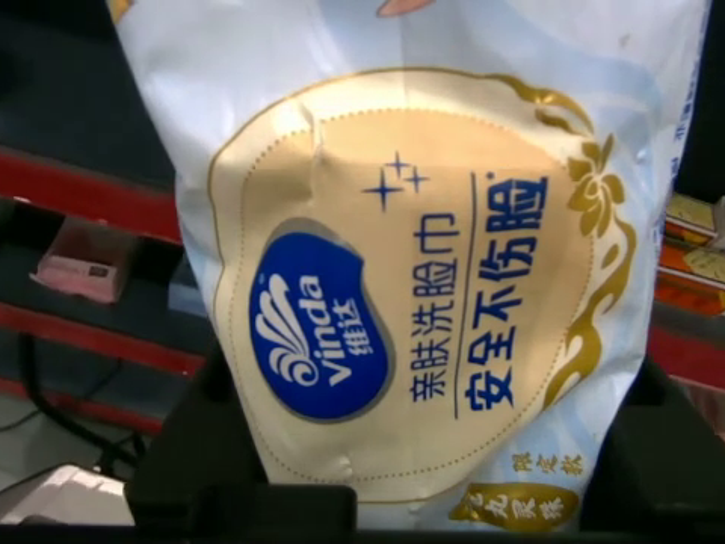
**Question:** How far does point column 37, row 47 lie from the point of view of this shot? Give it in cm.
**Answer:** about 44.8 centimetres

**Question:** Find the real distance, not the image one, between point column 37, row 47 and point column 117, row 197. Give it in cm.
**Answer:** about 18.0 centimetres

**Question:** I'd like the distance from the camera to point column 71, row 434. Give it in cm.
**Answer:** about 110.8 centimetres

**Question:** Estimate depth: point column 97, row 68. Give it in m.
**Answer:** about 0.448 metres

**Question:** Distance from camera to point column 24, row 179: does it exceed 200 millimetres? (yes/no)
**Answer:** yes

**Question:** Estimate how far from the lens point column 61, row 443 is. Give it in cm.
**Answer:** about 110.8 centimetres

